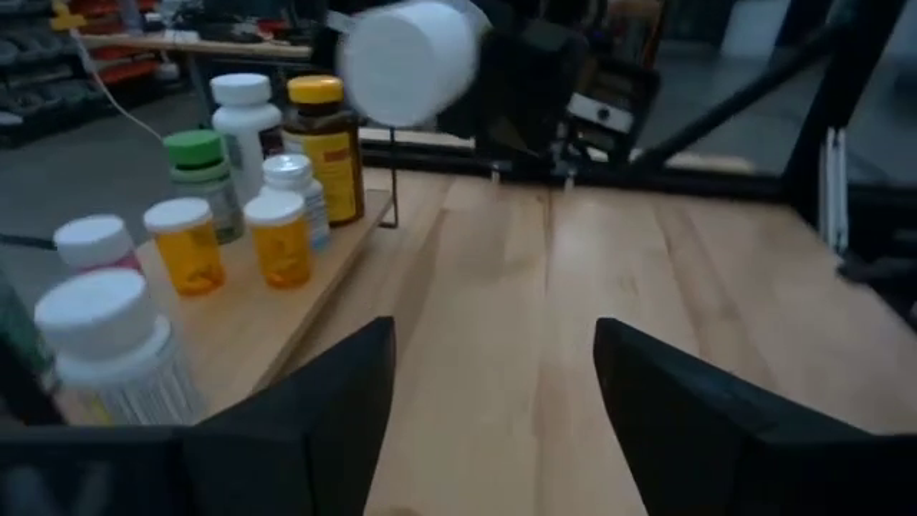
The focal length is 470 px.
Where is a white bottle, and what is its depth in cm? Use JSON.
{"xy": [288, 166], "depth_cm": 38.2}
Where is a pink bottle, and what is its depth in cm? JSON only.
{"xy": [93, 242], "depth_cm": 29.0}
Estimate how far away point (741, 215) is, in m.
0.616
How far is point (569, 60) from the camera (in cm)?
21.6
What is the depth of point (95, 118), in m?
3.538
